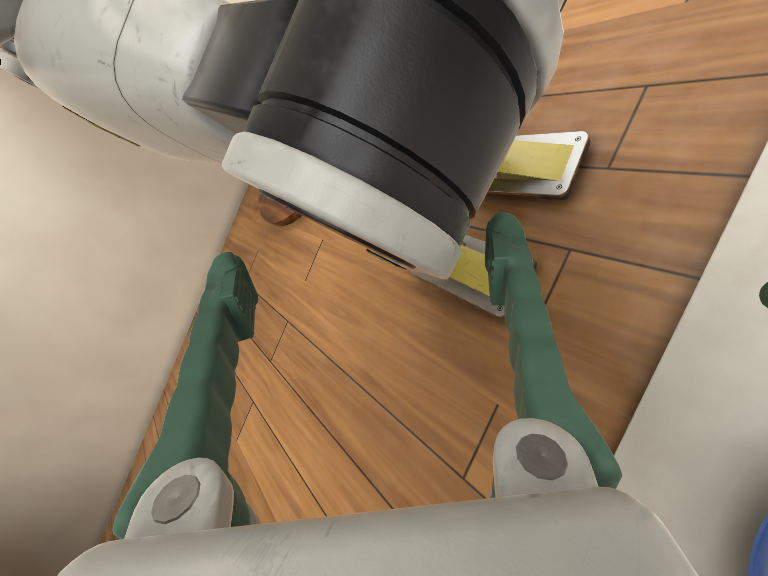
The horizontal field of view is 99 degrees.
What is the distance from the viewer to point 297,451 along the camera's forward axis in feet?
2.55

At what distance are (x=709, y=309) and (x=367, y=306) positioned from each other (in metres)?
0.56

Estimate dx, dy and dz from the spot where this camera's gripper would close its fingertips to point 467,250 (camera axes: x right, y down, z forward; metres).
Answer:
(0.151, -0.048, 0.378)

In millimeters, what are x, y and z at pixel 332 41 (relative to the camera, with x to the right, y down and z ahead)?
(-14, -65, 86)

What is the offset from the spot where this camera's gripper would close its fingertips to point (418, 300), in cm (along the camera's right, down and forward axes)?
(7.9, 4.1, 47.9)

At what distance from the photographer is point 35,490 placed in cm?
129.1

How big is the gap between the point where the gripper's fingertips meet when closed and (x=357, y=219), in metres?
0.09

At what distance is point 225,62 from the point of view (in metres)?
0.13

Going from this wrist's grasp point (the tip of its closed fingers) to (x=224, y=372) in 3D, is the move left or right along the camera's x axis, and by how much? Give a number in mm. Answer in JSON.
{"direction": "left", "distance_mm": 47}

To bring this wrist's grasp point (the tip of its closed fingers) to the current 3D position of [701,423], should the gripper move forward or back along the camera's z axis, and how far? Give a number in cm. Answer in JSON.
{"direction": "forward", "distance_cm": 16.5}

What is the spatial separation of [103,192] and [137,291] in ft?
1.25

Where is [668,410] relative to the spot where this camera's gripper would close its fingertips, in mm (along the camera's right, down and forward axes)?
(324, 151, 184)

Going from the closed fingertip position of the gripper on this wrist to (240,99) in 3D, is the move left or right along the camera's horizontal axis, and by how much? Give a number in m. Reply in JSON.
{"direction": "left", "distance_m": 0.043}

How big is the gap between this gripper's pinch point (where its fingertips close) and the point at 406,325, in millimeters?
494

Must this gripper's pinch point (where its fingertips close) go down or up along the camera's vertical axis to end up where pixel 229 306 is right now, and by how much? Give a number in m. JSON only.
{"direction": "down", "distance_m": 0.024}

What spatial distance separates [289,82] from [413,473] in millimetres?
613

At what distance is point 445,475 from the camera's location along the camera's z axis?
52.8 cm

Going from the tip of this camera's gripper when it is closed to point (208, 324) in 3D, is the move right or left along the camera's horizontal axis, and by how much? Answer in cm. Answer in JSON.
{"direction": "left", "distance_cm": 5.8}

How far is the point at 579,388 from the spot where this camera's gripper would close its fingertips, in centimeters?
40.7

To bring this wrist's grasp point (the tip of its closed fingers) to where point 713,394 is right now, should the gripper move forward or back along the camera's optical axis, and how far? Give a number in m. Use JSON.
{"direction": "forward", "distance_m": 0.165}
